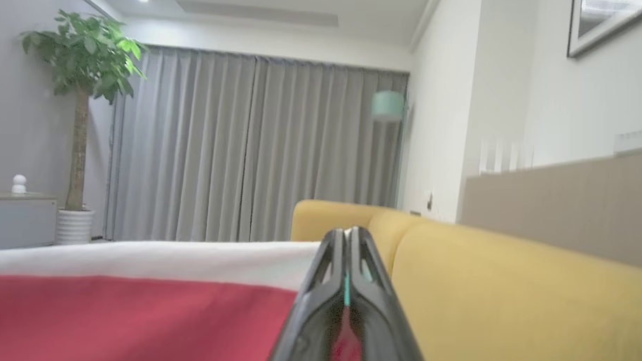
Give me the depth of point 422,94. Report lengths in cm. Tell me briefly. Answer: 287cm, roughly.
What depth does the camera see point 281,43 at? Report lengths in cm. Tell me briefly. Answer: Looks like 375cm.
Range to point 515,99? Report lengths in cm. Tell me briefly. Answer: Close to 164cm.
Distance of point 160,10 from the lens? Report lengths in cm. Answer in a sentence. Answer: The depth is 367cm.
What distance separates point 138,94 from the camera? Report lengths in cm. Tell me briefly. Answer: About 381cm.
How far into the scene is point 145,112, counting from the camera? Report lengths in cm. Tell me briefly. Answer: Approximately 380cm.
